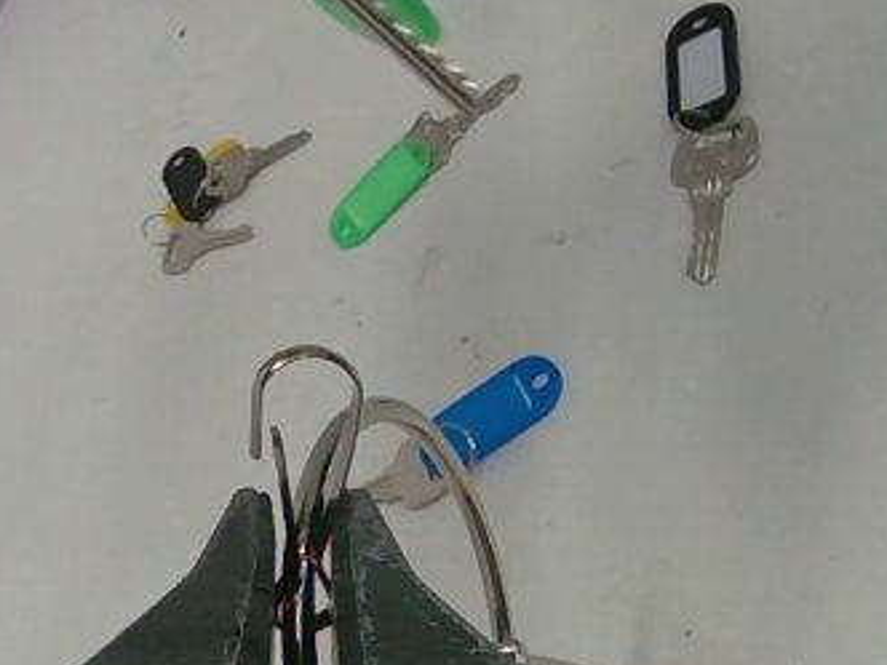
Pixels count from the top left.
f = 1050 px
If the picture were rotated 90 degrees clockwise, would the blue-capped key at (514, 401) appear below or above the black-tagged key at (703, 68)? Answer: above
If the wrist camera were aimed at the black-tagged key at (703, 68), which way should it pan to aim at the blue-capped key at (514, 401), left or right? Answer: left
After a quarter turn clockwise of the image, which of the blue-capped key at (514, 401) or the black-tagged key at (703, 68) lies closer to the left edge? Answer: the blue-capped key
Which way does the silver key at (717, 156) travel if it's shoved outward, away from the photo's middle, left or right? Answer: right
